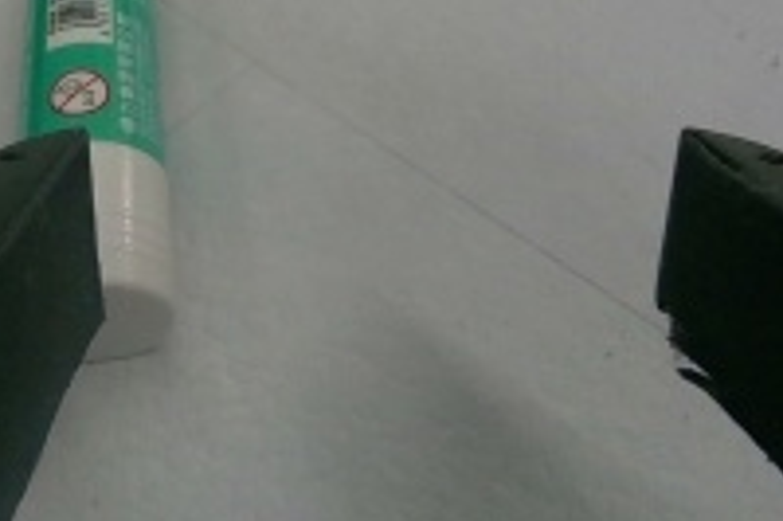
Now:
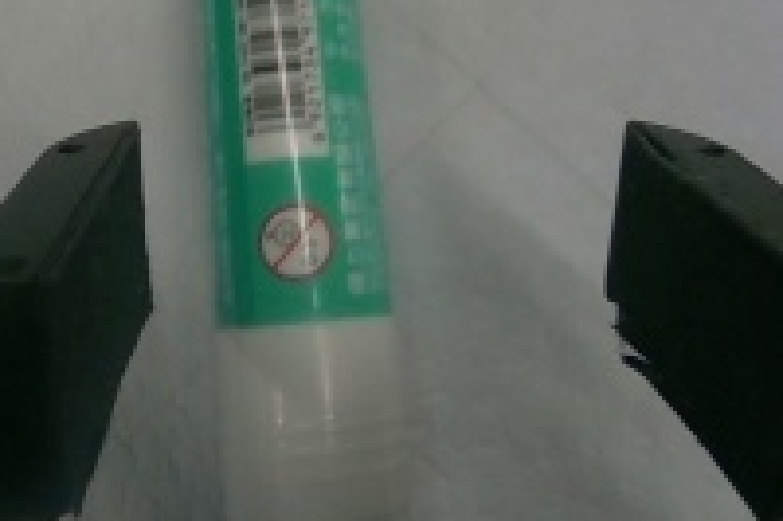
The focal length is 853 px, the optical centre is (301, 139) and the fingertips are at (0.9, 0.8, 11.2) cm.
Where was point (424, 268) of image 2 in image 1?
[207, 180]
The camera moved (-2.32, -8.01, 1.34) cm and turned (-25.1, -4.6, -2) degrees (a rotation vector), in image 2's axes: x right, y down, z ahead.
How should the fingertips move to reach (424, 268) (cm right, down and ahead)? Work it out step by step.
In image 1: (207, 180)
Lens distortion: small
With the camera's turn undone = (207, 180) rotated by (25.1, 4.6, 2) degrees = (278, -213)
Disparity in y = -213 - 268 = -481 px
Pixels from centre = -213 - 139 = -352 px
Depth = (focal length * move down - pixels from centre * move ahead) / disparity = (853 * (-8.01) - (-352) * 1.34) / (-481) = (-6832.53 - (-471.68)) / (-481) = -6360.85 / (-481) = 13.2 cm
Right of the camera = (x - centre x) * depth / focal length = (424 - 301) * 13.2 / 853 = 1.9 cm
Down from the camera = (y - centre y) * depth / focal length = (268 - 139) * 13.2 / 853 = 2.0 cm
From the fingertips = (right, down, depth) - fingertips = (1.9, 2.0, 13.2) - (0.9, 0.8, 11.2) = (1.0, 1.2, 2.0) cm
Would closing now pinch that exact spot? no
